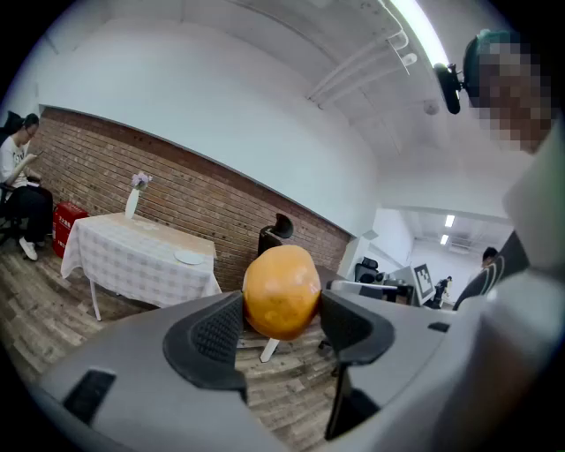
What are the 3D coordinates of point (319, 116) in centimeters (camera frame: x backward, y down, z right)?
(-145.9, -147.0, 49.5)

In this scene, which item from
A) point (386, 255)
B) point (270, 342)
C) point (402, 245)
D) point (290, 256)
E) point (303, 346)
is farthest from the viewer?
point (402, 245)

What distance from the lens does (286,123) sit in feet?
4.18

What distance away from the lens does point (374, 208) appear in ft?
6.77

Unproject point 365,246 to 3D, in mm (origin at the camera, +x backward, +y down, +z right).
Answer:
(-2251, 384, 1552)

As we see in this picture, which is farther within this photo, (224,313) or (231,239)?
(231,239)

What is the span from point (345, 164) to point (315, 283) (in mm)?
2164

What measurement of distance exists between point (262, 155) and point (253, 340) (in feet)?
5.95

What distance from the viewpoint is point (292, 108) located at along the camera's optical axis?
127.2cm

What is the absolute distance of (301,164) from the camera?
144.8 centimetres

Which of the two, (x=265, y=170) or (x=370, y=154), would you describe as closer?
(x=265, y=170)

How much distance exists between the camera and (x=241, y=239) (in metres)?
1.39

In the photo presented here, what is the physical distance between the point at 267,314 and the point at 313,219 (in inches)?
70.54

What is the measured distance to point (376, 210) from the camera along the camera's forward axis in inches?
79.82

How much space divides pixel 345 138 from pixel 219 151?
183.2 cm

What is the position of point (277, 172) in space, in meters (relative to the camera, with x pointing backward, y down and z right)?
(-1.329, -0.561, -0.048)

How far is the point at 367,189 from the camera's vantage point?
2.14 meters

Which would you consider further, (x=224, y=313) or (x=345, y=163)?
(x=345, y=163)

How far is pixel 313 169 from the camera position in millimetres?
1535

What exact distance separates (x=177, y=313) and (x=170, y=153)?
4.968ft

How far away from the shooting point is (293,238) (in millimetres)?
1707

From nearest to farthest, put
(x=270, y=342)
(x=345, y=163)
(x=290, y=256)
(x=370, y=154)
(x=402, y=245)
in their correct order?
(x=290, y=256)
(x=270, y=342)
(x=345, y=163)
(x=370, y=154)
(x=402, y=245)

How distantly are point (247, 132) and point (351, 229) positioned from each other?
79.17 inches
